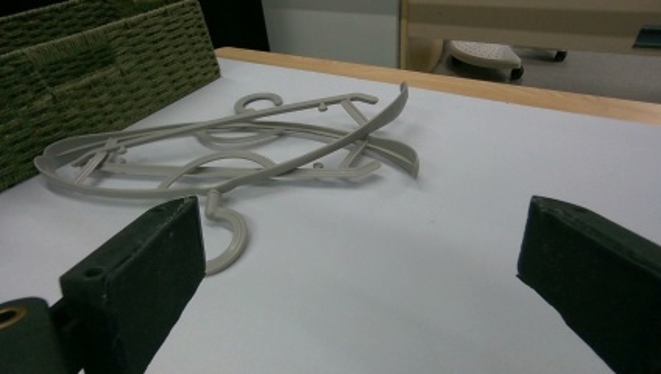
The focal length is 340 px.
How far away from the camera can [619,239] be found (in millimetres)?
69

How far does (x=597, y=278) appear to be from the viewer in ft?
0.230

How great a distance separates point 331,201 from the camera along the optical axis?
30.3 centimetres

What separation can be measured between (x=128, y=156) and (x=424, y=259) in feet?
1.163

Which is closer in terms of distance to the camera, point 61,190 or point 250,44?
point 61,190

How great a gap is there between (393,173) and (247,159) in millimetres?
158

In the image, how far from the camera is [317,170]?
1.054 feet

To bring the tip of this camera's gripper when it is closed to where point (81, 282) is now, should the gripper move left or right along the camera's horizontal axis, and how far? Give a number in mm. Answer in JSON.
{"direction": "left", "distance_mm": 51}

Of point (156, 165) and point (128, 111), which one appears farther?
point (128, 111)

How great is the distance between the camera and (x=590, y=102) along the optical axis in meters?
0.406

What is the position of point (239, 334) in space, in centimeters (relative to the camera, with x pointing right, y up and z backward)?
(-5.8, -9.5, -21.7)

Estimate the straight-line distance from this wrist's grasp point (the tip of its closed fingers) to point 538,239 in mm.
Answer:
52

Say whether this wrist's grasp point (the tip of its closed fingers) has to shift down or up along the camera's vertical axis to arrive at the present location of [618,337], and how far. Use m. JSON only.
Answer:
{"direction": "down", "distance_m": 0.024}

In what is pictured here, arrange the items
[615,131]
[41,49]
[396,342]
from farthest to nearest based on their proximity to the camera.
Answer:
[41,49], [615,131], [396,342]

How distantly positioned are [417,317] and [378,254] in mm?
54

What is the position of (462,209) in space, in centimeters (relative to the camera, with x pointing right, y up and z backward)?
(10.9, -1.9, -27.9)

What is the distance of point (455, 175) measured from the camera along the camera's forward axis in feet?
1.023

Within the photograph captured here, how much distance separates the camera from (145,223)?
0.075 m

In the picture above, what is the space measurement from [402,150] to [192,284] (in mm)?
258

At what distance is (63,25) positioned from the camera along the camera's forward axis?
1.852 ft

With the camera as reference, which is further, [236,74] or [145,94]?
[236,74]

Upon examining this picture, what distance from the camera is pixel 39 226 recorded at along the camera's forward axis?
31.8 cm

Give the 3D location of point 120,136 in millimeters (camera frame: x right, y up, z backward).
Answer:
(-258, 62, -416)

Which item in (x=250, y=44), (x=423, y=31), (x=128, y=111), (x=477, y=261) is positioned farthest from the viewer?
(x=250, y=44)

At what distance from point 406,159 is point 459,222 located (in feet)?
0.249

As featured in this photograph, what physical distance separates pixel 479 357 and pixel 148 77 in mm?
494

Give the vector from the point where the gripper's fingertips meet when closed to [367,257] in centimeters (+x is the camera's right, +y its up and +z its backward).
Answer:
(1.9, -4.6, -14.0)
